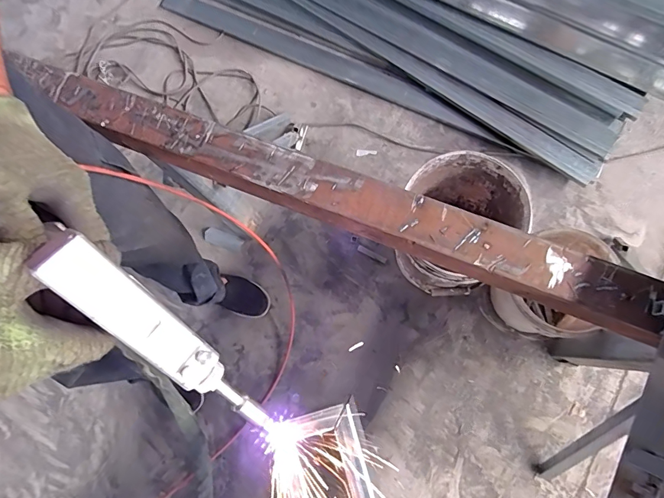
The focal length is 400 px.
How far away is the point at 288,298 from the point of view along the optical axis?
1248 millimetres

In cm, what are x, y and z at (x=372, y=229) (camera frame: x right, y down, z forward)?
(6.6, -3.1, 64.1)

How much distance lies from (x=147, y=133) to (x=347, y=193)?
0.37m

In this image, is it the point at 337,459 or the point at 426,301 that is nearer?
the point at 337,459

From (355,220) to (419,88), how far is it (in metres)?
0.93

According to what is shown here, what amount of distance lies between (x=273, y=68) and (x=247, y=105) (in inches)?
6.73

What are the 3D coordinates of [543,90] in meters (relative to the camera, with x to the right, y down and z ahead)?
(0.690, -0.516, 1.291)

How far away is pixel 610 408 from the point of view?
1084mm

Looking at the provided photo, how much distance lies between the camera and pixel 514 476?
1.07 m

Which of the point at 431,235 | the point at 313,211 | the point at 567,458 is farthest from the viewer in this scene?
the point at 567,458

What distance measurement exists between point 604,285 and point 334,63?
46.99 inches

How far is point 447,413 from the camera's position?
1122 millimetres

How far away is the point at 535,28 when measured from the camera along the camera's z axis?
1293 mm

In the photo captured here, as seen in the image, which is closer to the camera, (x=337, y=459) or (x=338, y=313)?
(x=337, y=459)

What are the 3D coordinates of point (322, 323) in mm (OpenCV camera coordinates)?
(-28, 232, 1243)

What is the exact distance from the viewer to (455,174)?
103.6 cm

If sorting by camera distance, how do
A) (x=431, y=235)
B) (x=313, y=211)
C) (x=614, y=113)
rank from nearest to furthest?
(x=431, y=235), (x=313, y=211), (x=614, y=113)

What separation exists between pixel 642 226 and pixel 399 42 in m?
0.98

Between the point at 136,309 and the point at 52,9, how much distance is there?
1872mm

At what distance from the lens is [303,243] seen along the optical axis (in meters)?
1.30

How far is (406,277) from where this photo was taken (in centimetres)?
125.1

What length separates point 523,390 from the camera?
1131 mm

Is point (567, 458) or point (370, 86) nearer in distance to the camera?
point (567, 458)
